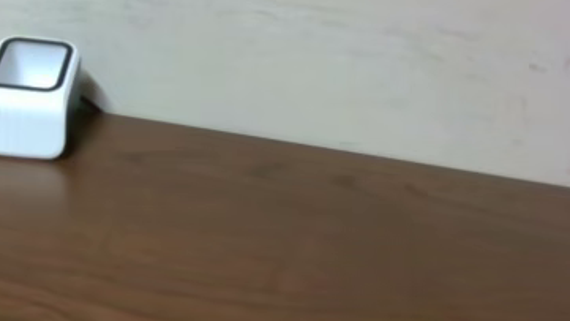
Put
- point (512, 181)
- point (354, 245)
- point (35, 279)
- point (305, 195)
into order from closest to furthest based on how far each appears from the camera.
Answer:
point (35, 279) → point (354, 245) → point (305, 195) → point (512, 181)

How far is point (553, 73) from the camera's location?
600 millimetres

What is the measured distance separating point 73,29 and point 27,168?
18.8cm

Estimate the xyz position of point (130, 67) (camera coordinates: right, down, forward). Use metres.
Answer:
(-0.178, -0.107, 0.581)

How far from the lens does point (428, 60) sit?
0.589 m

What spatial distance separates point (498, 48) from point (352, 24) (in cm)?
15.7

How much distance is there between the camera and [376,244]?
45.3 centimetres

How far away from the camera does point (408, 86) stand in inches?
23.61

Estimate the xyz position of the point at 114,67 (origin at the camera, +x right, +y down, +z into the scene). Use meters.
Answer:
(-0.197, -0.107, 0.581)

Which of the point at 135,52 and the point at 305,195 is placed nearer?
the point at 305,195

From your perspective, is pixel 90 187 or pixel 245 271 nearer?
pixel 245 271

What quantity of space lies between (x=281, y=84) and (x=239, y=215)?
198mm

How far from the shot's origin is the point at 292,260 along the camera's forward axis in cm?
40.6

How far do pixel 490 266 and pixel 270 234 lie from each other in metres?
0.191

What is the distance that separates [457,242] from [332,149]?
7.64 inches

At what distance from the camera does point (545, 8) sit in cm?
57.3

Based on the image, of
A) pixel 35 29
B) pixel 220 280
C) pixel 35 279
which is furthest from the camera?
pixel 35 29

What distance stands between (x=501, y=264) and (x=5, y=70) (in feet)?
1.613

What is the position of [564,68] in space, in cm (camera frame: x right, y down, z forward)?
(29.7, -9.6, 59.9)

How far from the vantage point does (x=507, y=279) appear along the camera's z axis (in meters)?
0.443

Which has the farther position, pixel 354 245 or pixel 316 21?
pixel 316 21

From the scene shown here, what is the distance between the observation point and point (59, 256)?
1.161 ft

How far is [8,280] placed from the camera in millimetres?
321
